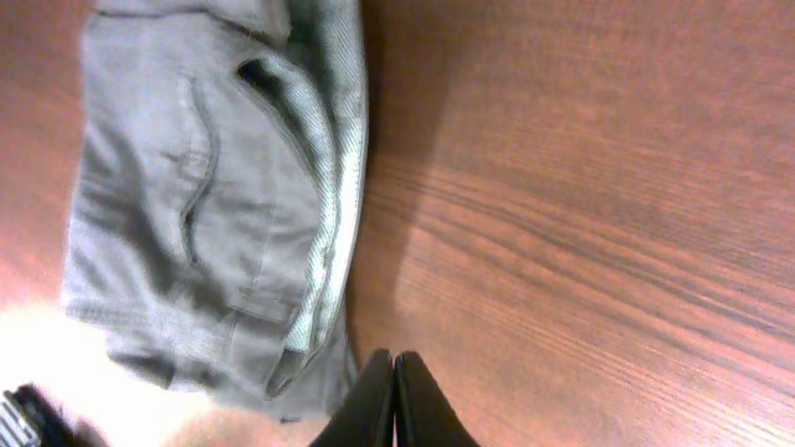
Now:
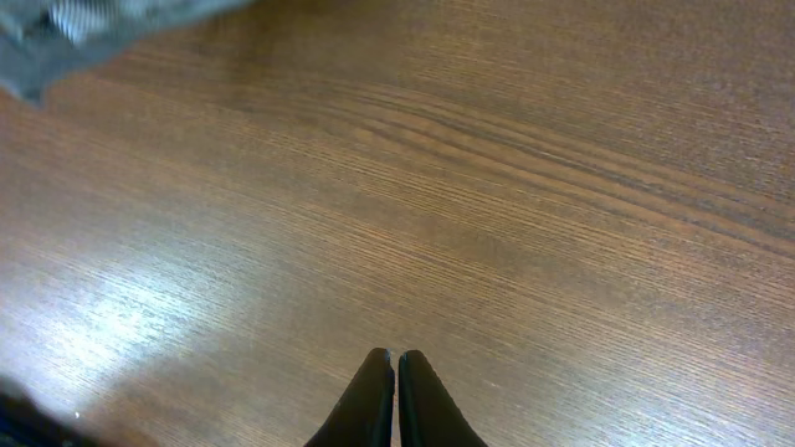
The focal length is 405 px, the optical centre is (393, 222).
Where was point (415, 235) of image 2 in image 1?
[485, 382]
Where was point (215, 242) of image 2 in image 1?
hidden
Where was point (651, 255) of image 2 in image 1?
out of view
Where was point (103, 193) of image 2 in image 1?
hidden
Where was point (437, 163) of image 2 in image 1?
[521, 287]
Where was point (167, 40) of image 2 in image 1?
hidden
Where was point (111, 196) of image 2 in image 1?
hidden
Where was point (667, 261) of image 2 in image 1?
out of view
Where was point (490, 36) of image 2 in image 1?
[612, 96]
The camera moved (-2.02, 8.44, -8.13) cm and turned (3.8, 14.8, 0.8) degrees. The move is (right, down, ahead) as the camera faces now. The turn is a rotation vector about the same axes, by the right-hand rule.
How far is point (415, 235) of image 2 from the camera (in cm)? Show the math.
In image 1: (485, 382)
Lens distortion: small
Without the rotation = (485, 382) rotated by (-3.8, -14.8, -0.8) degrees = (382, 409)
Parallax in y = 409 − 235 = 174 px
Pixels from centre = 409 − 222 = 187 px
Depth = (focal length × move down − pixels from centre × move ahead) / parallax = (405 × 8.44 − 187 × (-8.13)) / 174 = (3418.2 − (-1520.31)) / 174 = 4938.51 / 174 = 28.4 cm
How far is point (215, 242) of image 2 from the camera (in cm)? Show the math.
In image 1: hidden, so can't triangulate
Depth by eye ≈ 31.8 cm
